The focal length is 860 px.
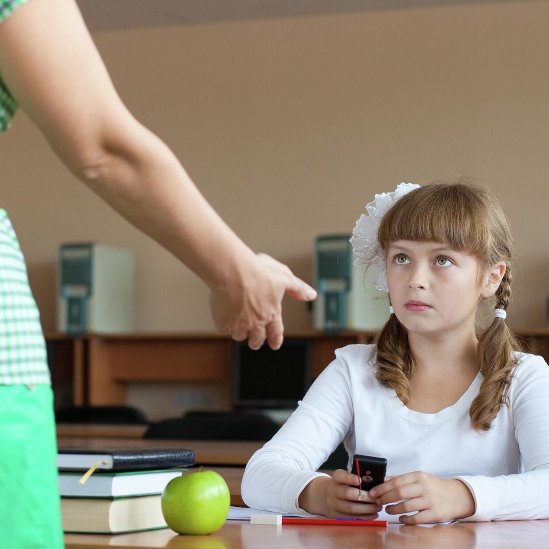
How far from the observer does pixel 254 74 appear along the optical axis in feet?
19.4

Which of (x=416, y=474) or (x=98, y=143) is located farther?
(x=416, y=474)

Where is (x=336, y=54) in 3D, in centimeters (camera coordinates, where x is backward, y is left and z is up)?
(-576, -41, 147)

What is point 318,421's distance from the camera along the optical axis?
1.74 meters

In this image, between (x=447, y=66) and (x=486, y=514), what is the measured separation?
15.1 ft

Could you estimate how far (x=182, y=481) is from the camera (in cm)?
109

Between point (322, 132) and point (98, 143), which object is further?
point (322, 132)

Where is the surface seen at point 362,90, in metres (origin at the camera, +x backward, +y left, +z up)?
(-5.68, -0.58, 1.21)

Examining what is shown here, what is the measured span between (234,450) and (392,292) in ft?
3.25

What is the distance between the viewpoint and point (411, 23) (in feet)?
18.3

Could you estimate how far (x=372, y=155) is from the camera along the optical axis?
5614 millimetres

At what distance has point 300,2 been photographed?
18.3 ft

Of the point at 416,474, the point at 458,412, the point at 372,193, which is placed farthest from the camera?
the point at 372,193

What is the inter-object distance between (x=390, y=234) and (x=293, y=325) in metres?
3.99

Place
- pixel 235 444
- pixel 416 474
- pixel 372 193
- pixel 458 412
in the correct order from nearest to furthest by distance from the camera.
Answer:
pixel 416 474
pixel 458 412
pixel 235 444
pixel 372 193

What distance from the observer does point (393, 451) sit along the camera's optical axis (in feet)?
5.51

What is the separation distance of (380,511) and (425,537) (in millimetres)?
355

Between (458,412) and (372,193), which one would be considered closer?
(458,412)

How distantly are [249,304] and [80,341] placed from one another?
508 centimetres

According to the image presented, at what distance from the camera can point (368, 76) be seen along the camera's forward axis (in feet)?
18.6

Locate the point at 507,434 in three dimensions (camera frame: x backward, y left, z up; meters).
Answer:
(-1.66, -0.45, -0.31)

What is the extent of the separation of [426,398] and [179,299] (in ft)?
14.3

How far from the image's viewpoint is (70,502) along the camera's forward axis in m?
1.08
